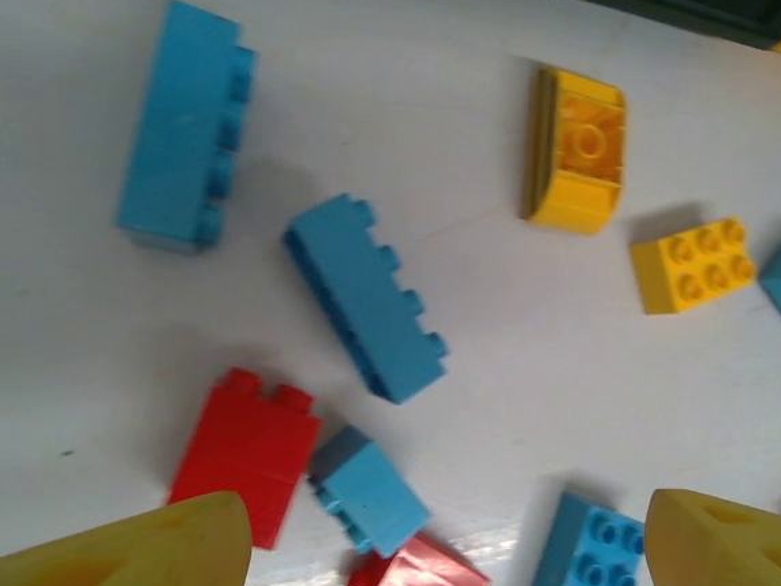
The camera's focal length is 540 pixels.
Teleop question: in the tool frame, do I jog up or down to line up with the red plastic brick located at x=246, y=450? down
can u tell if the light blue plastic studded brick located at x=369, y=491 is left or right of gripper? left
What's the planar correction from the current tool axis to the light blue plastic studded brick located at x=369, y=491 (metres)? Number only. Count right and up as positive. -0.022, -0.042
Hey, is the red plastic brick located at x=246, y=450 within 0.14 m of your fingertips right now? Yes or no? Yes
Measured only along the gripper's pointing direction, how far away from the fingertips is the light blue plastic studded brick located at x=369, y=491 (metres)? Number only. 0.051
